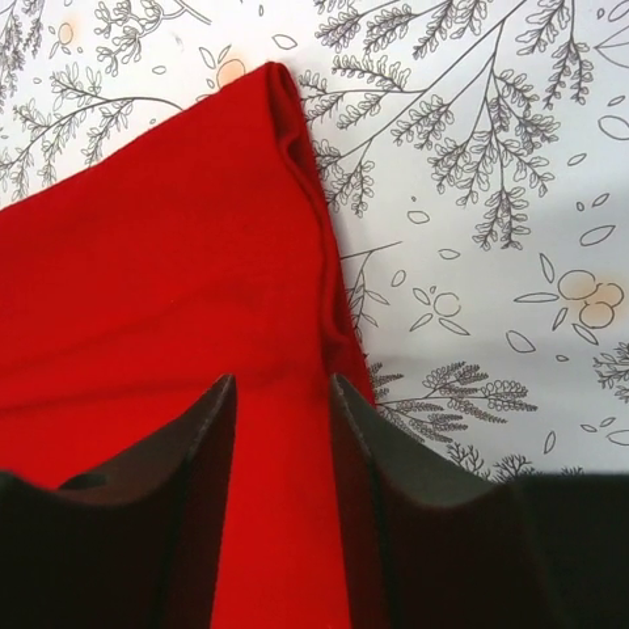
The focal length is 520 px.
[request] Relative to where the hand is now, is the red cloth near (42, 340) left or right? Return JSON.
[reply] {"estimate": "left"}
[request] Would the red cloth remain out ahead of the end effector after it moves 4 cm forward? Return JSON.
[reply] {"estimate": true}
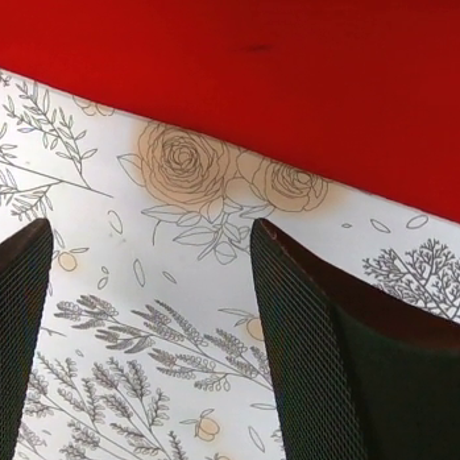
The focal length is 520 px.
[request] Relative to where the hand is now, is the red cloth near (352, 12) left or right? Return JSON.
[reply] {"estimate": "right"}
[request] Would the red cloth remain out ahead of the end effector after it moves 9 cm forward? Return JSON.
[reply] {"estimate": false}
